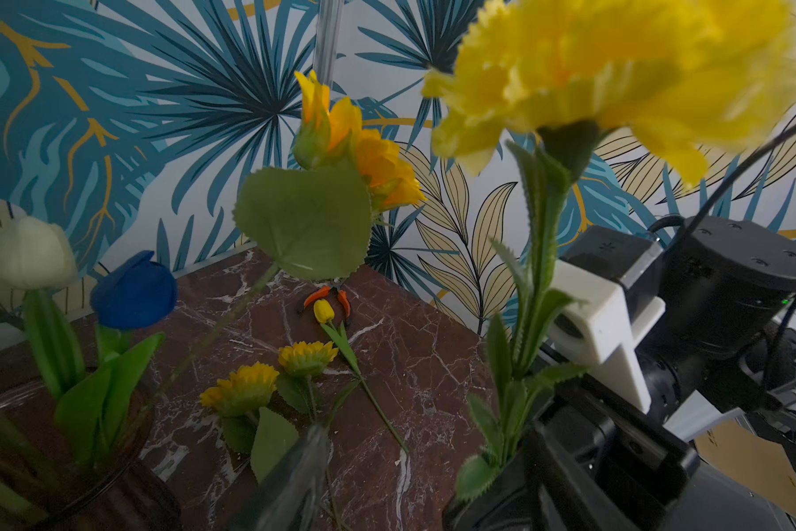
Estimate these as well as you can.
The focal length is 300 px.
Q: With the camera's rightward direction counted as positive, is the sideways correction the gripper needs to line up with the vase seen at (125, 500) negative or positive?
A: negative
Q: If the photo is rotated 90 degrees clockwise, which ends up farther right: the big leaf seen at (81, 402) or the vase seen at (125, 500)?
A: the big leaf
